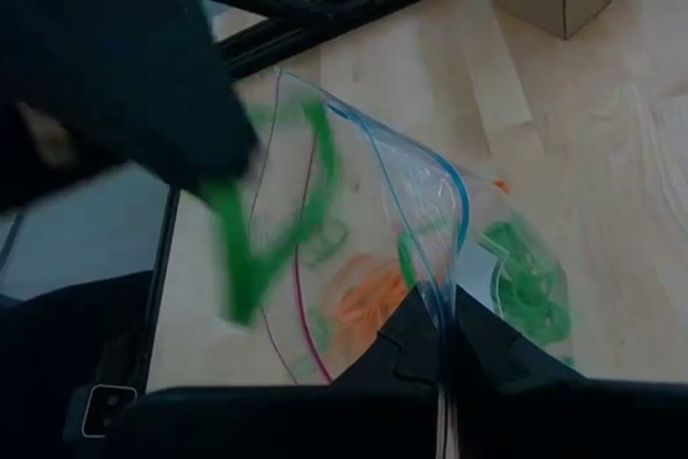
(1) Is the small cardboard box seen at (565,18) left or right of the robot hand?
Solution: right
(2) How far does the hand need to go straight ahead to be even with the small cardboard box?
Solution: about 322 mm
(3) In the camera on the hand, the small cardboard box is how much up or down from the gripper center line?
Solution: up: 107 mm
